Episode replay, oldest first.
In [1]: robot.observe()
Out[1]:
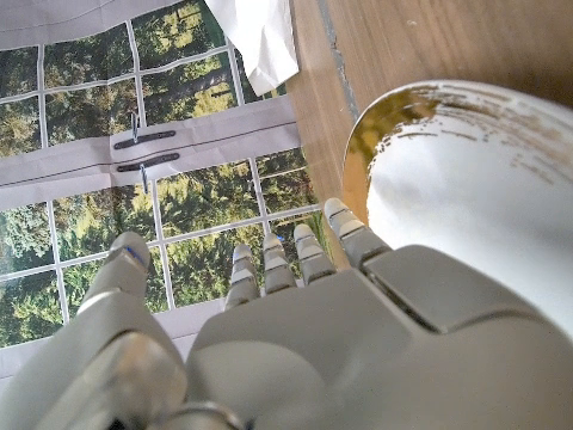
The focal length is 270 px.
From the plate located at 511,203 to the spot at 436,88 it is 1.9 in.
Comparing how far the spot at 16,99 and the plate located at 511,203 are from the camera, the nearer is the plate located at 511,203.
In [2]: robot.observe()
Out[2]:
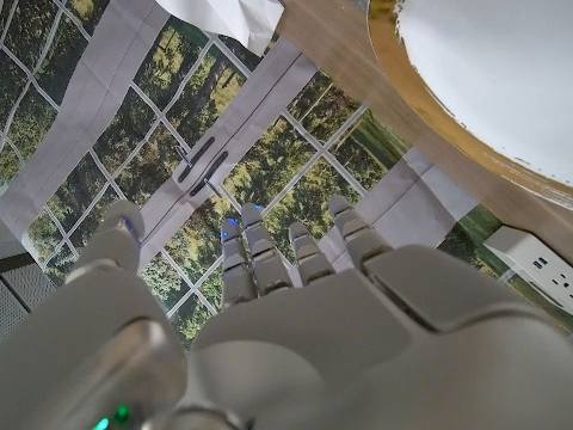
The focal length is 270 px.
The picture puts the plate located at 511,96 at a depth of 9.3 in.
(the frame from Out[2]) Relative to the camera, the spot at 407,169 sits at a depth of 21.8 in.
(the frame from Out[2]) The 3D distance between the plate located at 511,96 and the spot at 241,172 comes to 16.9 in.
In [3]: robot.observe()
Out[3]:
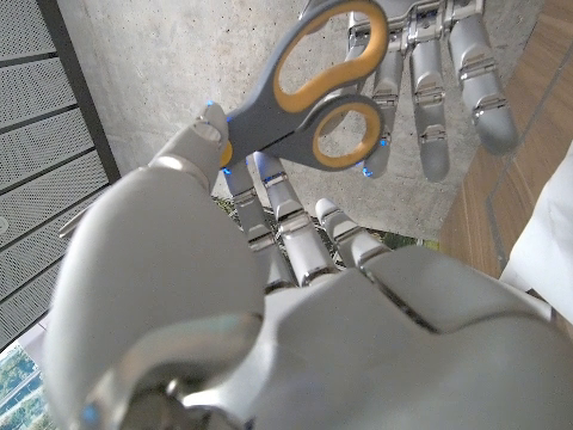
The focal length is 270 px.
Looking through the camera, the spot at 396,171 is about 33.9 in away.
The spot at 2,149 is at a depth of 35.2 in.
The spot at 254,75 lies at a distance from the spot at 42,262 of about 49.7 in.
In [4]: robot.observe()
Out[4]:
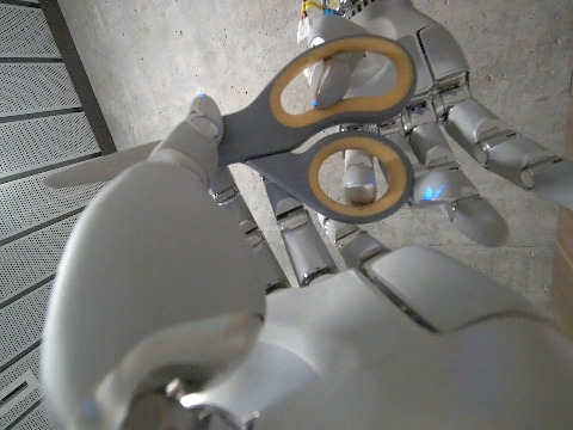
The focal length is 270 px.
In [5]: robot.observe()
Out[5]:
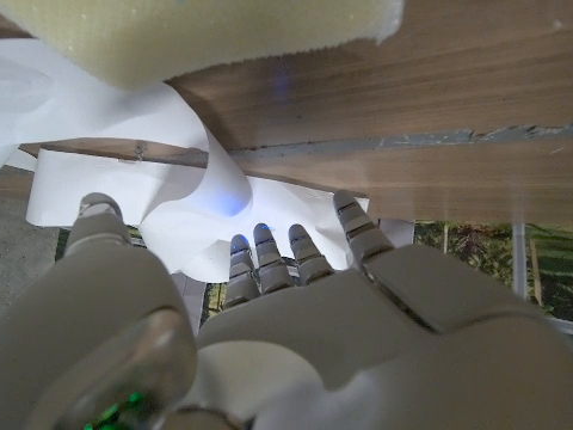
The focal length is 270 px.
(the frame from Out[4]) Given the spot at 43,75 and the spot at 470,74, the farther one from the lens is the spot at 43,75.
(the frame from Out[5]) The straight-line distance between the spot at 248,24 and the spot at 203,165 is 7.1 in.
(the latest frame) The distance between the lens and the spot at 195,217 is 9.8 in.
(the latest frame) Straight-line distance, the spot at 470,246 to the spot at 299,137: 13.1 in.
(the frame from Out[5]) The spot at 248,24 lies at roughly 2.9 in from the camera.
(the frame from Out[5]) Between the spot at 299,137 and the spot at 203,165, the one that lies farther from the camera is the spot at 203,165.
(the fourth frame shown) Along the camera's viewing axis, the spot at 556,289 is 28.3 in out.
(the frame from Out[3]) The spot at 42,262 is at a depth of 43.3 in.
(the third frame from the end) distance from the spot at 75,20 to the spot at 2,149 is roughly 22.3 in
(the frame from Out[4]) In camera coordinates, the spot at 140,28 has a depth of 36.8 in.
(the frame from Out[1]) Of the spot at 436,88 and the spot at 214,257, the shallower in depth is the spot at 436,88.
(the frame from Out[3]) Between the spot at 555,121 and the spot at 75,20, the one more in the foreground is the spot at 555,121.
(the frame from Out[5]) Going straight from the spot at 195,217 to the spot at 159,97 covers 5.2 in.
